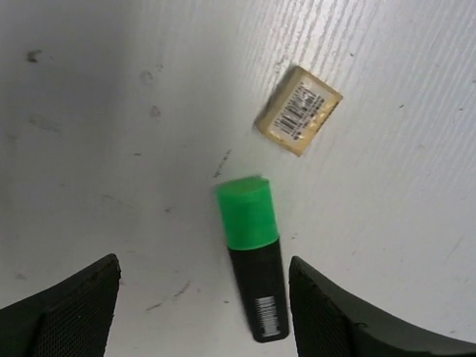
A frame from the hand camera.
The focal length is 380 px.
Q: Would a 0.047 m slot accommodate the marker widthwise?
A: Yep
Q: The marker is how far from the camera?
A: 0.182 m
